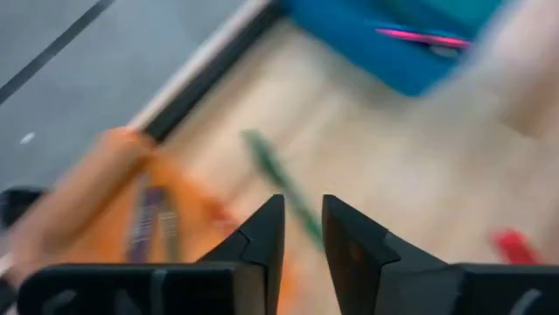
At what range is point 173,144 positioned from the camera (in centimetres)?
28.8

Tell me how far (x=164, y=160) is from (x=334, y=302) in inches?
7.98

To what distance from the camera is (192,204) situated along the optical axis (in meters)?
0.266

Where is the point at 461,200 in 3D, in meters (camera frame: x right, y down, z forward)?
(0.163, 0.039, 0.250)

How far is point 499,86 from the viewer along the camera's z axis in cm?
27.5

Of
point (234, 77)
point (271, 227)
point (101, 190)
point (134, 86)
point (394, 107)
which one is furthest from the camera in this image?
point (134, 86)

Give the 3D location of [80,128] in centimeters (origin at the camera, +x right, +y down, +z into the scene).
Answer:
(-87.5, -12.9, 124.1)

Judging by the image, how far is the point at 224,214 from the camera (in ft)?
0.859

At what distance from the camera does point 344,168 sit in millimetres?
266

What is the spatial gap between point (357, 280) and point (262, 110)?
236 mm

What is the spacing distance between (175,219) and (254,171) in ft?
0.279

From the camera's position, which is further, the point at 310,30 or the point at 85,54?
the point at 85,54

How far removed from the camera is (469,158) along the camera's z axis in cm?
25.9

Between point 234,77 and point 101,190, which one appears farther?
point 234,77

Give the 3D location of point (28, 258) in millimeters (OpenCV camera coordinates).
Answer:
(-217, 87, 244)

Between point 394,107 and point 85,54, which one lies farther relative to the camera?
point 85,54

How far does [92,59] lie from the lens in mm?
1335

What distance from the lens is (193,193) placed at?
26.9 cm

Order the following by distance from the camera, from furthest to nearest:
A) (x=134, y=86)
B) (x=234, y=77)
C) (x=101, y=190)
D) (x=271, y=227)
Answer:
1. (x=134, y=86)
2. (x=234, y=77)
3. (x=101, y=190)
4. (x=271, y=227)

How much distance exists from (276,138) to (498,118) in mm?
213

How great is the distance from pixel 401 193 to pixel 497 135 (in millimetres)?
108

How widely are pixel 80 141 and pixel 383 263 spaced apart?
4.839 ft

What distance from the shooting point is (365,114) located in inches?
10.97
